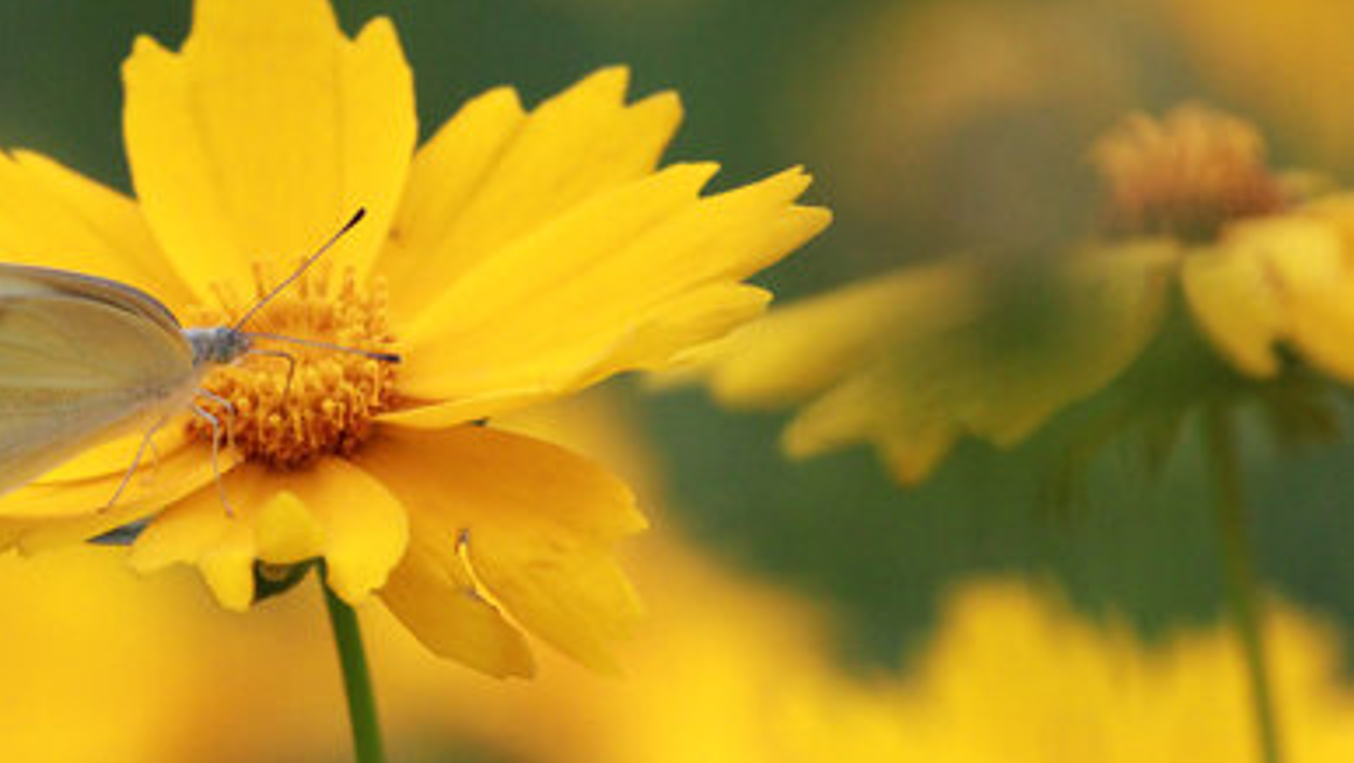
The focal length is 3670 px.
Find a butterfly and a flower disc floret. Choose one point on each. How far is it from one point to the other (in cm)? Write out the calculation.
Butterfly: pixel (8, 372), depth: about 23.5 cm
Flower disc floret: pixel (306, 376), depth: about 23.0 cm
Offset in the image plane: about 1.9 cm
Depth offset = 23.5 - 23.0 = 0.5 cm
Total distance = sqrt(offset in the image plane^2 + depth offset^2) = sqrt(1.9^2 + 0.5^2) = 2.0 cm
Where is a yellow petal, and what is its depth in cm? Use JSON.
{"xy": [603, 285], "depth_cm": 21.6}
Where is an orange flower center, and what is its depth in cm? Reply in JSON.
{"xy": [1184, 173], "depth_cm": 23.2}
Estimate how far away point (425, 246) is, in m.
0.235
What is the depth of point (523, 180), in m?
0.231
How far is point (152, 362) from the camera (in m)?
0.232
